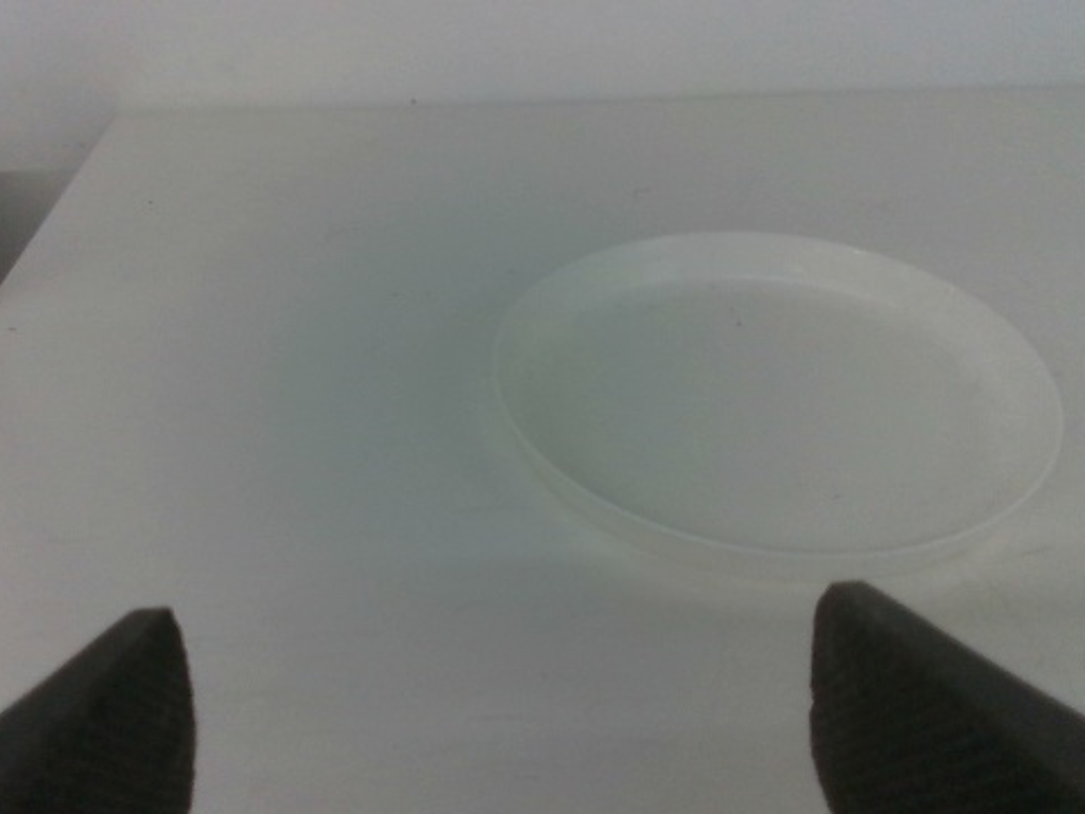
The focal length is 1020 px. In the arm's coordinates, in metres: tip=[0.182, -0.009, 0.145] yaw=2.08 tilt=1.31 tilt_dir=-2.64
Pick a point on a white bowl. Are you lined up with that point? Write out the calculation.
White bowl: at (783, 396)
Spot straight below the gripper: below the picture
Error right in the picture ~ 0.110 m
Error up in the picture ~ 0.224 m
Picture right, in the arm's axes = (cos(yaw), sin(yaw)) = (cos(2.08), sin(2.08)) = (-0.487, 0.873)
Picture up, in the arm's axes = (-sin(yaw), cos(yaw)) = (-0.873, -0.487)
Move = error right * picture right + error up * picture up = 0.110 * (-0.487, 0.873) + 0.224 * (-0.873, -0.487) = (-0.249, -0.013) m
Target = tip + move = (0.182, -0.009) + (-0.249, -0.013) = (-0.067, -0.022) m
Distance to move = sqrt((-0.249)**2 + (-0.013)**2) = 0.249 m
Lined up (within 0.02 m)? 0.249 >= 0.02, so no
